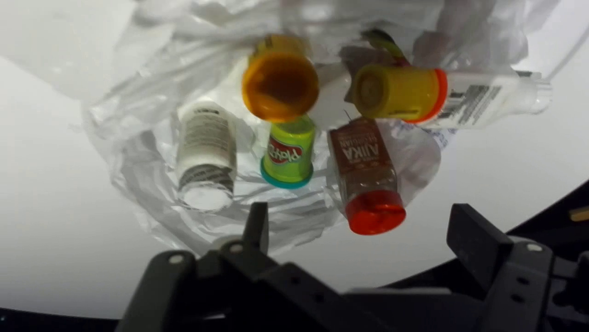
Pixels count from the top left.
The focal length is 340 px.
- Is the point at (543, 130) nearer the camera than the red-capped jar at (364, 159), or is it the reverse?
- the red-capped jar at (364, 159)
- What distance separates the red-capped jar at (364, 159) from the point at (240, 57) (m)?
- 0.124 meters
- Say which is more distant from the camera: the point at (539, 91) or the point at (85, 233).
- the point at (85, 233)
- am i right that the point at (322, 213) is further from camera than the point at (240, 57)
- yes
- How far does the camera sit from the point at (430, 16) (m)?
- 0.248 meters
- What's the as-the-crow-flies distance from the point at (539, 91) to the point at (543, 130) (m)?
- 0.110 meters
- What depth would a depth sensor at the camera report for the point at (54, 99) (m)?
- 0.267 meters
